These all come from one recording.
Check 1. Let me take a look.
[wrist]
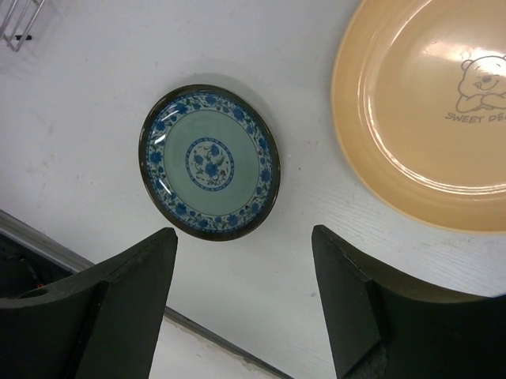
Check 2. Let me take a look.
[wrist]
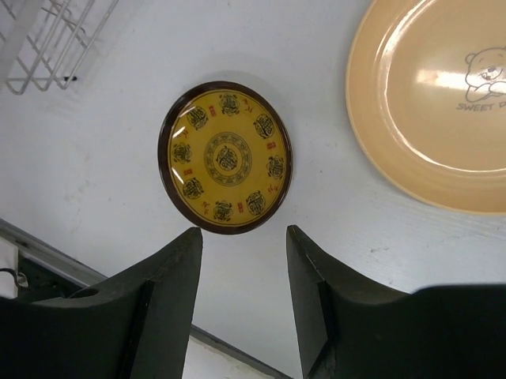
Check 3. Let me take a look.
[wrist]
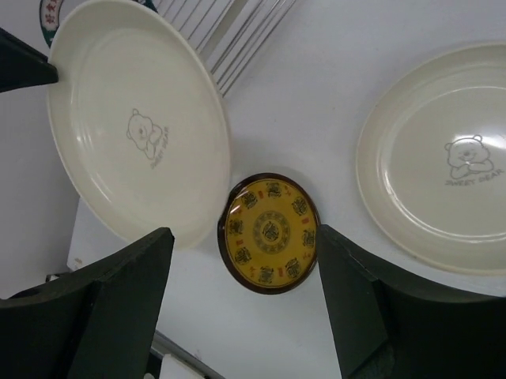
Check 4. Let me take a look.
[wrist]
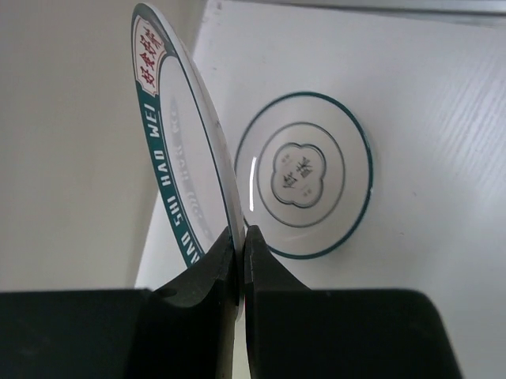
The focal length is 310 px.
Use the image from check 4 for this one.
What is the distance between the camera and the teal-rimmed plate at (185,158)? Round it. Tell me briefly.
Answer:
About 9 inches.
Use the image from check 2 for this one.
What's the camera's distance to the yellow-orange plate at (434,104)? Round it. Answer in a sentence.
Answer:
Its depth is about 9 inches.
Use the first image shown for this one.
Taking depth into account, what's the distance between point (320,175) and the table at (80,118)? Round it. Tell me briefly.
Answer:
Close to 11 inches.
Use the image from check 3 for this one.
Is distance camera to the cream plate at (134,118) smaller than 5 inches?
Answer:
No
